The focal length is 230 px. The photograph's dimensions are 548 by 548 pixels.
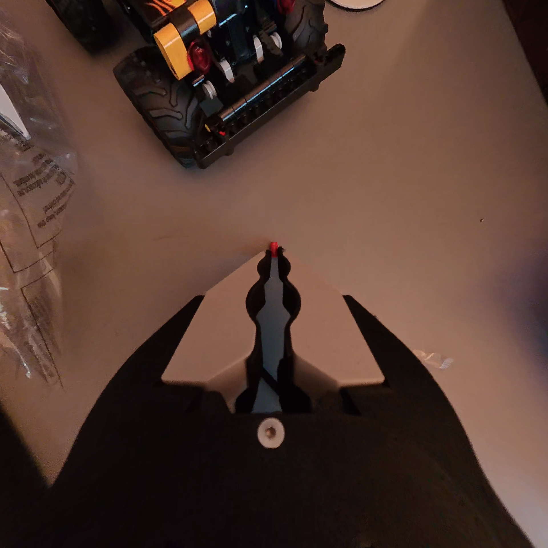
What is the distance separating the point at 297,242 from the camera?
0.515ft

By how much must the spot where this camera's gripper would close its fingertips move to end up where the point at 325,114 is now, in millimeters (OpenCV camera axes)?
(37, -102, 15)

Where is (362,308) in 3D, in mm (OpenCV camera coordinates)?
(34, 13, 89)

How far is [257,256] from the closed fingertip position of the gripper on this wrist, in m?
0.032

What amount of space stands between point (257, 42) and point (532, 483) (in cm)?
29.5

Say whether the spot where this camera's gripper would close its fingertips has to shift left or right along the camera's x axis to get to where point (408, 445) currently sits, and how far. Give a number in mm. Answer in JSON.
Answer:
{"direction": "right", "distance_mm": 27}

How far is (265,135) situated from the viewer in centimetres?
16.6

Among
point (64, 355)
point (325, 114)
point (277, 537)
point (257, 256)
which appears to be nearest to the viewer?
point (277, 537)

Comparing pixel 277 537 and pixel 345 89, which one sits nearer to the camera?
pixel 277 537

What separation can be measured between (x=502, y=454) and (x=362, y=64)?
27.9 cm

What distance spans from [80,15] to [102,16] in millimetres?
14

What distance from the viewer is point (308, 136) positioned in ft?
0.543

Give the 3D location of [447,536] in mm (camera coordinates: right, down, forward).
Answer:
(28, 43, 37)

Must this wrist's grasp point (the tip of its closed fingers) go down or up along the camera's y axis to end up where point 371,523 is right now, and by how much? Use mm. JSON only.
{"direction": "down", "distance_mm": 56}

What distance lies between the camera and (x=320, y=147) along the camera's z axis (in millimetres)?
165

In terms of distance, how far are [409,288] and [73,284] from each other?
0.731ft

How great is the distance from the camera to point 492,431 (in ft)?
0.469

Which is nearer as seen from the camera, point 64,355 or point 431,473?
point 431,473

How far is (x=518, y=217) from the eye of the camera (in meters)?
0.159

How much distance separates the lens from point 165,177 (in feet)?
0.530

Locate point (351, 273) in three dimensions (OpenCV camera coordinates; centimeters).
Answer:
(5.2, 0.0, 15.5)

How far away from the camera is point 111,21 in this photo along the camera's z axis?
15.5 cm

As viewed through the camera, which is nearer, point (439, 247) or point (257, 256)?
point (257, 256)

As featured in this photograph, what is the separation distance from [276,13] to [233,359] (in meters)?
0.169

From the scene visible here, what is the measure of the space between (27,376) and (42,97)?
0.194m

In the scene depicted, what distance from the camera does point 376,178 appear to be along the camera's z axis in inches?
6.38

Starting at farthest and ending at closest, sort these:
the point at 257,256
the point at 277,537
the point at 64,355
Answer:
the point at 64,355, the point at 257,256, the point at 277,537
